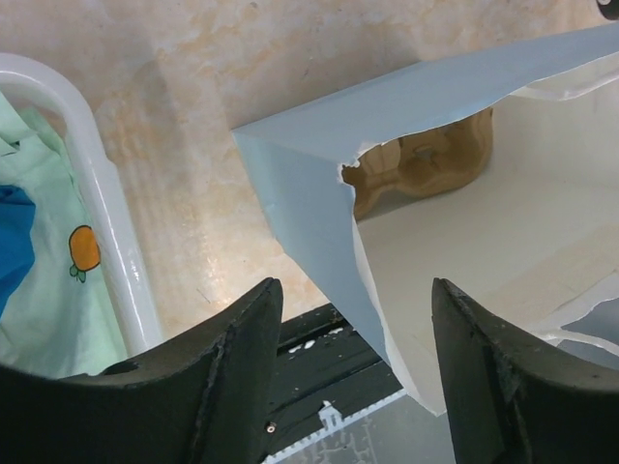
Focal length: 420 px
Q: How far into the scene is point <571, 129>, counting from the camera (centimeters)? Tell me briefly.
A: Maybe 28.4 centimeters.
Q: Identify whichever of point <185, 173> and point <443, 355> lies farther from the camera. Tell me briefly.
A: Point <185, 173> is the more distant one.
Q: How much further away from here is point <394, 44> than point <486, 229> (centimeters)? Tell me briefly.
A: Close to 9.8 centimeters.
